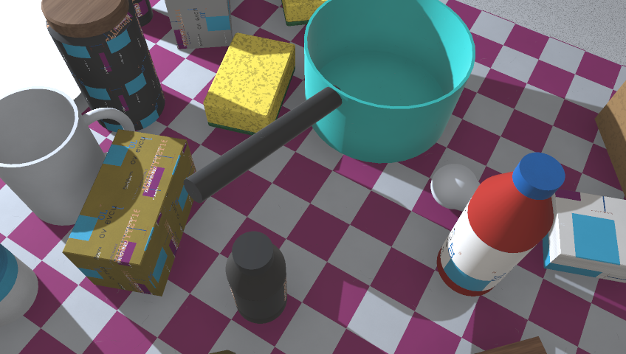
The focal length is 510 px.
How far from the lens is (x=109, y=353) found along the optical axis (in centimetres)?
43.7

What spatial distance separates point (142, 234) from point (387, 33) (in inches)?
14.38

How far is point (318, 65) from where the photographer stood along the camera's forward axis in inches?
23.49

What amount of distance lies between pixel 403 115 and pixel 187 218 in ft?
0.759

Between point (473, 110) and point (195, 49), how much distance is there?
0.339m

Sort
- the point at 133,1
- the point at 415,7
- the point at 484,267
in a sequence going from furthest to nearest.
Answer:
the point at 133,1 > the point at 415,7 > the point at 484,267

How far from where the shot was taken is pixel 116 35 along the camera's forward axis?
1.471 feet

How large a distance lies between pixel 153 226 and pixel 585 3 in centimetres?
203.8

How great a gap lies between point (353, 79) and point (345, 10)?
0.079m

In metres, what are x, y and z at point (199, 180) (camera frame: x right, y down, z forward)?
(-0.085, 0.002, 0.385)

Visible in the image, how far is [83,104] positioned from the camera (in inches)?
22.66

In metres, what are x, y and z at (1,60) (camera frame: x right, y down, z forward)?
(-0.366, -0.136, 0.600)

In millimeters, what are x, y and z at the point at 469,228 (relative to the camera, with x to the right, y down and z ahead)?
(122, 41, 398)

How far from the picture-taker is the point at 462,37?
0.529 m

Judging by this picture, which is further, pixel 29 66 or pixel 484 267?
pixel 29 66

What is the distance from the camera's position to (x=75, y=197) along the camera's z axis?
467mm

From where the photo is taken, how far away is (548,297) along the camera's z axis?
474 mm

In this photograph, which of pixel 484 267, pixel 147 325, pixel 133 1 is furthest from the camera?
pixel 133 1

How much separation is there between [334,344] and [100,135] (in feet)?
1.088

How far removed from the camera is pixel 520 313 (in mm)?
466

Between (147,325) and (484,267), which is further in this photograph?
(147,325)

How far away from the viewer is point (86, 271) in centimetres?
43.5

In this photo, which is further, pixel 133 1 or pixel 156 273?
pixel 133 1
